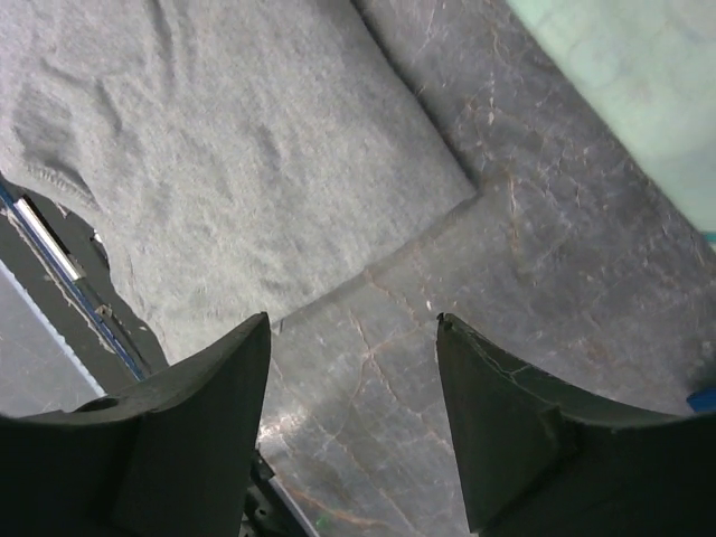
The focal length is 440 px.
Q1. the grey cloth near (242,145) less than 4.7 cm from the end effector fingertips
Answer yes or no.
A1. No.

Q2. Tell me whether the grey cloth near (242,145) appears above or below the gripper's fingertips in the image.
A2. Above.

